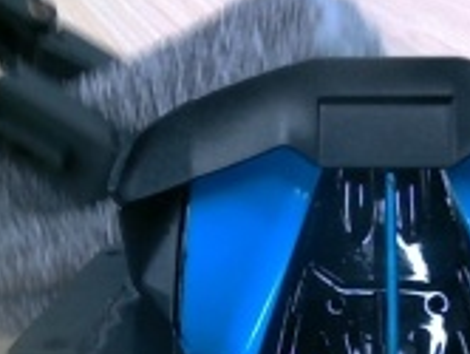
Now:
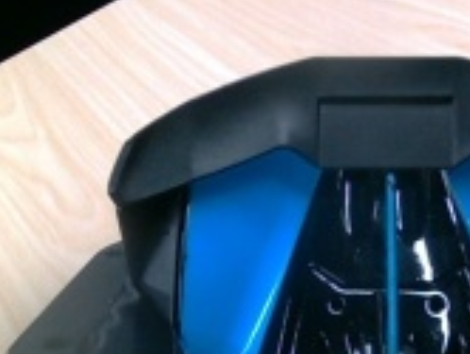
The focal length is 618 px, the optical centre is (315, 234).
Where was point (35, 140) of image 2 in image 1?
hidden
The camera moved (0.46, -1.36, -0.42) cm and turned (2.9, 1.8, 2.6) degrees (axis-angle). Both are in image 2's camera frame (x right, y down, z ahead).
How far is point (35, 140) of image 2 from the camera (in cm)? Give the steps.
Match in image 1: hidden, so can't triangulate
Estimated depth ≈ 40.2 cm
